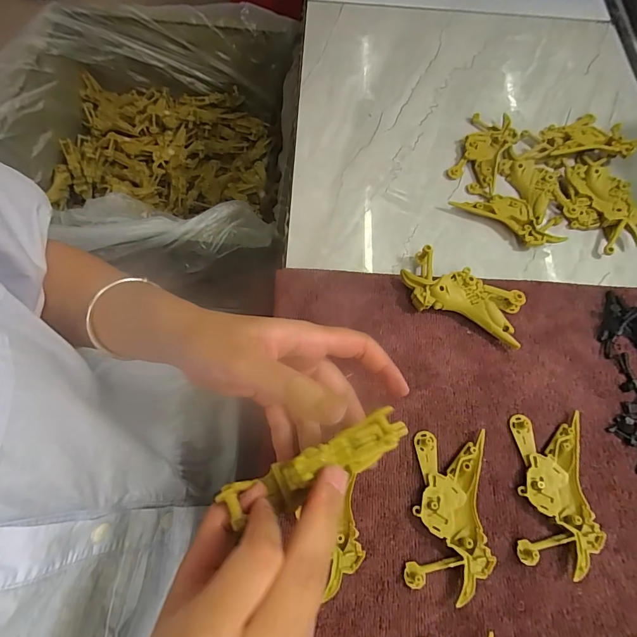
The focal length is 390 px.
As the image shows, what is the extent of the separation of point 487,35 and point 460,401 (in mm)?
450

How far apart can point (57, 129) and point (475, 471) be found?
765 mm

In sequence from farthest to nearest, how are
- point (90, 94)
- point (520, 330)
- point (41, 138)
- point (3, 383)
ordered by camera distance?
1. point (90, 94)
2. point (41, 138)
3. point (520, 330)
4. point (3, 383)

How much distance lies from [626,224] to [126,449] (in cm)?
45.3

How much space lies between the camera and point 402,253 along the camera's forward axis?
1.159ft

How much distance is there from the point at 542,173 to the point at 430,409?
26.1 cm

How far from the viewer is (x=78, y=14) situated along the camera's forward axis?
0.614 metres

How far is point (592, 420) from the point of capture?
0.956 feet

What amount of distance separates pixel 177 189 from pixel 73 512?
1.943 feet

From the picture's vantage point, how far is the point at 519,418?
0.290 m

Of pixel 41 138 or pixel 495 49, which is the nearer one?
pixel 495 49

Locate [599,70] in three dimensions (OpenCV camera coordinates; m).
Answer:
(0.330, -0.291, 0.455)

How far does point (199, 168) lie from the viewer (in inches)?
28.42

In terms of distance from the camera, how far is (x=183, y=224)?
465 mm

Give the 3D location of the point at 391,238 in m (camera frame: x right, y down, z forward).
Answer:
(0.068, -0.074, 0.359)

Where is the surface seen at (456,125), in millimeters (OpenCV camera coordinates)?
(147, -206, 413)

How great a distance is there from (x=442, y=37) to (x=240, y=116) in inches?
16.20

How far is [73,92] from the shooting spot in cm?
66.9

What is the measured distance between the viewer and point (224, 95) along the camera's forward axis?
0.731 meters

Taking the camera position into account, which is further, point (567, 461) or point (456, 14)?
point (456, 14)

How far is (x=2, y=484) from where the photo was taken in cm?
17.9

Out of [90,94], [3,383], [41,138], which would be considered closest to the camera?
[3,383]
